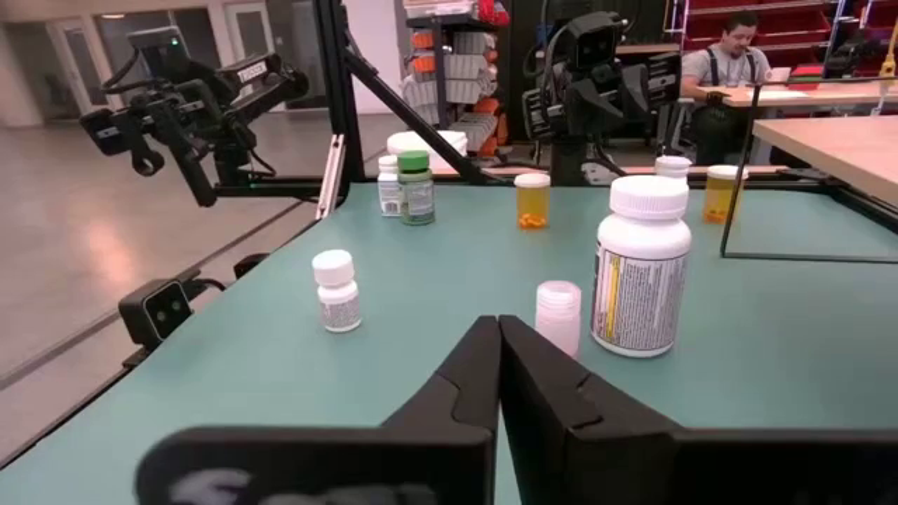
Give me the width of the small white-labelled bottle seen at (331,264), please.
1.3 in.
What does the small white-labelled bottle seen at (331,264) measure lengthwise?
2.9 in.
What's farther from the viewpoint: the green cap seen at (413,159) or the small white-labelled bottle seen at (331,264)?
The green cap.
